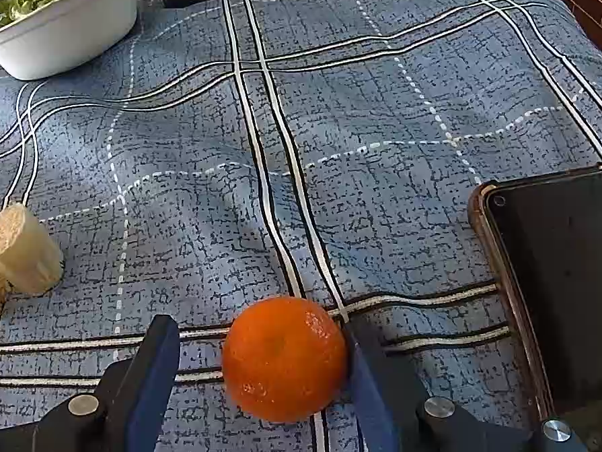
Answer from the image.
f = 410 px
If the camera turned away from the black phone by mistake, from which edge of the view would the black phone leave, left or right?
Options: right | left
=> right
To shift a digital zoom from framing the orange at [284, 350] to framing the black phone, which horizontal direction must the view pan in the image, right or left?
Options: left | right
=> right
